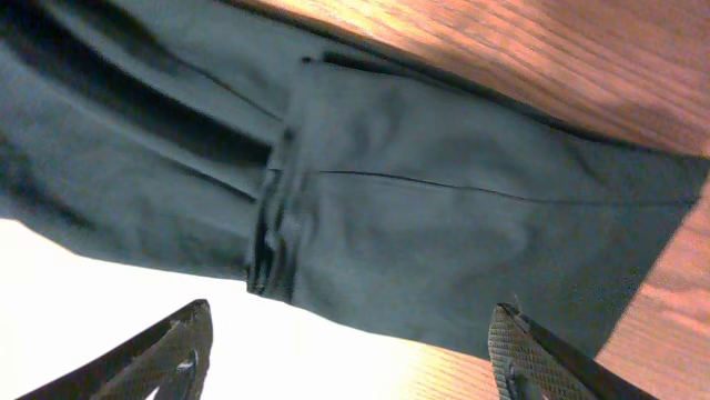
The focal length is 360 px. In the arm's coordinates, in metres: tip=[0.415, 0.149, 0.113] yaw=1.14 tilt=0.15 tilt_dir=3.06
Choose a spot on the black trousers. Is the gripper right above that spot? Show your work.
Black trousers: at (233, 146)
Where the gripper would land: (362, 215)
Gap right in the image ≈ -0.070 m
Gap up in the image ≈ 0.032 m
Image right, in the arm's axes = (cos(yaw), sin(yaw)) = (cos(1.14), sin(1.14)) = (0.418, 0.909)
Image up, in the arm's axes = (-sin(yaw), cos(yaw)) = (-0.909, 0.418)
Move = gap right * image right + gap up * image up = -0.070 * (0.418, 0.909) + 0.032 * (-0.909, 0.418) = (-0.058, -0.050) m
Target = tip + move = (0.415, 0.149) + (-0.058, -0.050) = (0.357, 0.099) m
Length of the move = sqrt((-0.058)^2 + (-0.050)^2) = 0.077 m
Lined up (within 0.02 m)? 0.077 >= 0.02, so no
